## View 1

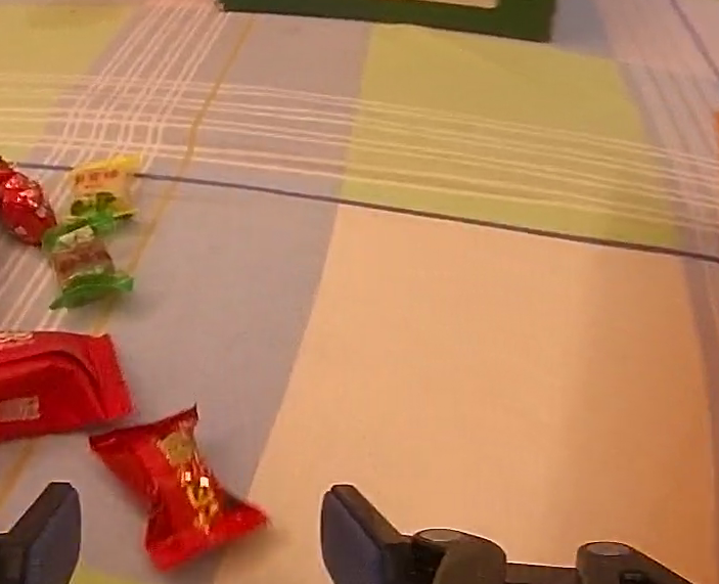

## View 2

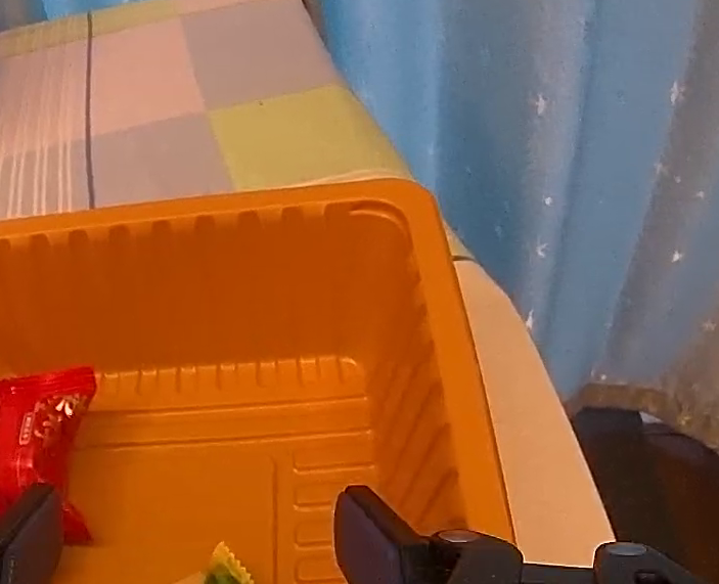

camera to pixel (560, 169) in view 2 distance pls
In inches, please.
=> ~30.8 inches
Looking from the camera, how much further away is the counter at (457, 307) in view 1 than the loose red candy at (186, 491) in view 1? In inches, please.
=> ~3.1 inches
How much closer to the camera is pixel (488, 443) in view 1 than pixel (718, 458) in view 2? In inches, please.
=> 35.9 inches
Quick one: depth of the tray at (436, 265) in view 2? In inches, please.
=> ~10.1 inches
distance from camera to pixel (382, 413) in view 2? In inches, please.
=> ~10.9 inches
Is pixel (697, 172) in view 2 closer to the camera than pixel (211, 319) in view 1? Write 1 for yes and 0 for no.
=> 0
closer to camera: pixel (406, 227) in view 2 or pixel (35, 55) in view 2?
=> pixel (406, 227) in view 2
